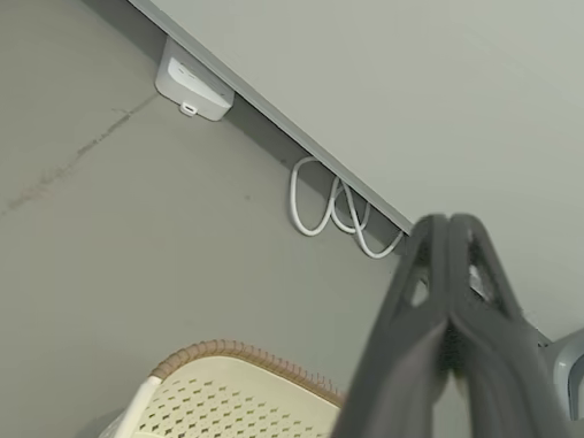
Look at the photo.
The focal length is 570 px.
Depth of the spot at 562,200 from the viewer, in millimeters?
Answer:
The image puts the spot at 562,200 at a depth of 712 millimetres.
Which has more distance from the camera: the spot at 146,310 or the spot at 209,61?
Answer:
When the spot at 209,61 and the spot at 146,310 are compared by camera distance, the farther is the spot at 209,61.
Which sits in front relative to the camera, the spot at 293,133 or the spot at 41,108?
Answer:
Weighing the spot at 293,133 against the spot at 41,108 for camera distance, the nearer is the spot at 41,108.
